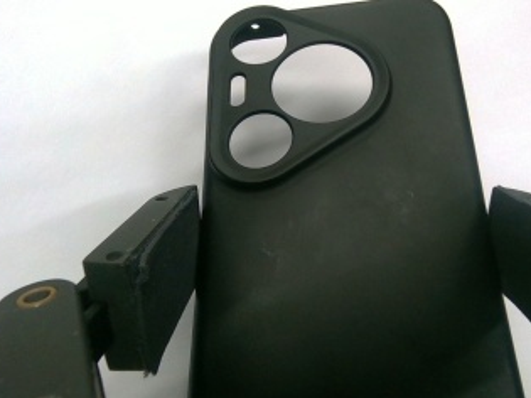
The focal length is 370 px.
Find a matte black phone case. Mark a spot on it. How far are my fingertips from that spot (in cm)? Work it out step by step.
Where the fingertips would meet: pixel (337, 209), depth ≈ 11.2 cm
Matte black phone case: pixel (351, 316), depth ≈ 8.5 cm
Forward = object depth - fingertip depth = 8.5 - 11.2 = -2.7 cm
Right of the fingertips ≈ 0.1 cm
Down from the fingertips ≈ 2.5 cm
Straight-line distance = sqrt(forward^2 + right^2 + down^2) = sqrt((-2.7)^2 + 0.1^2 + 2.5^2) = 3.7 cm
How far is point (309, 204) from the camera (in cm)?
9.4
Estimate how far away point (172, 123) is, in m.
0.143
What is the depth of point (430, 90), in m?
0.101
